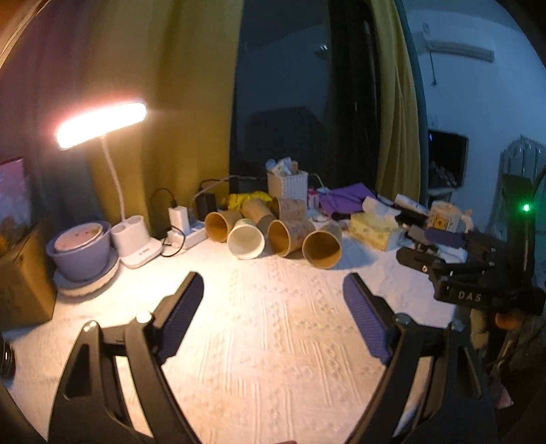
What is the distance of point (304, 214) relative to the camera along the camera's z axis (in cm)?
56.1

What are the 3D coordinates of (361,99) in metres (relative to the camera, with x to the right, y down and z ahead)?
(0.502, -0.676, 0.945)

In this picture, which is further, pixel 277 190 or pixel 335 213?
pixel 277 190

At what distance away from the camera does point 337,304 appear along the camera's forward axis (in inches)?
11.32

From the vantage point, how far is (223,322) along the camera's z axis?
0.261 m

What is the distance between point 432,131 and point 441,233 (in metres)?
1.834

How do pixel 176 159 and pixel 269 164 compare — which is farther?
pixel 269 164

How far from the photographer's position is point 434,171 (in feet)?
4.145

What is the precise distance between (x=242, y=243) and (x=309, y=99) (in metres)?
0.881

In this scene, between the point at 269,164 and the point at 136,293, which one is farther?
the point at 269,164

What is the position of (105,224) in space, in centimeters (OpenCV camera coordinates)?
(-35.3, 0.7, 34.2)

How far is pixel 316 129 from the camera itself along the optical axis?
1.016 m

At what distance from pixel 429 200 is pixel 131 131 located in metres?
1.426

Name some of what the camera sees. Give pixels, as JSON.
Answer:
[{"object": "air conditioner", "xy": [459, 51]}]

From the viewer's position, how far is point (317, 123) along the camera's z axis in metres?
1.010

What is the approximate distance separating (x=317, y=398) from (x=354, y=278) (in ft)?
0.533

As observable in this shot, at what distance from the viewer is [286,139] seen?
0.880m

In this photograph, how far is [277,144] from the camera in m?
0.855
